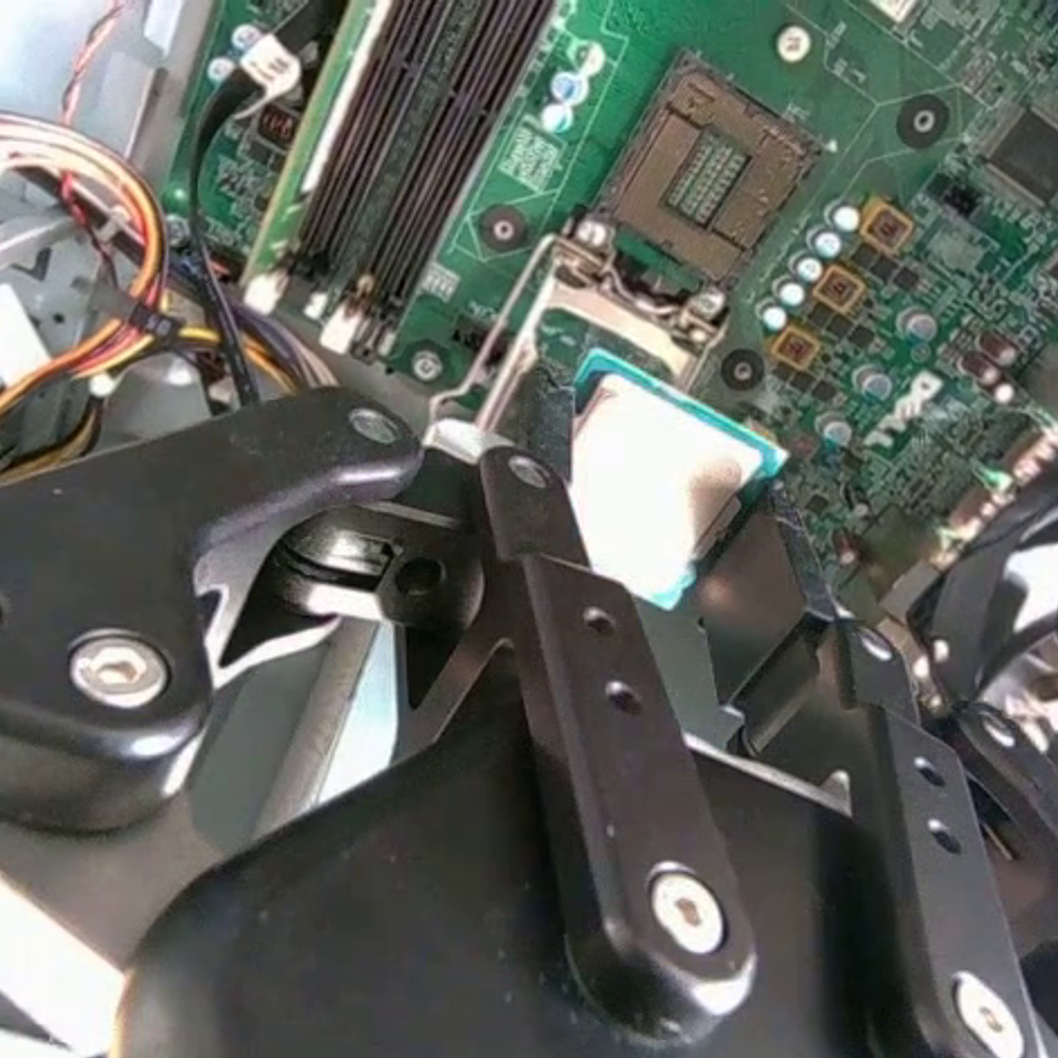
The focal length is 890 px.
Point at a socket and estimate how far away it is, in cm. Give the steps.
Location: (706, 171)
Endpoints: (660, 246), (753, 101)
Size in pixels = √((753 − 660)² + (246 − 101)²) = 172 px
Actual size ≈ 4.0 cm
Depth = focal length × actual size / size in pixels = 890 × 4.0 / 172 = 20.7 cm
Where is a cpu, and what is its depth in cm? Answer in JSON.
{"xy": [659, 502], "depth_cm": 15.1}
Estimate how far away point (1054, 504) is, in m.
0.207
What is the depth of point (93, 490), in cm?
7.8
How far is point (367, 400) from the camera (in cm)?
11.1
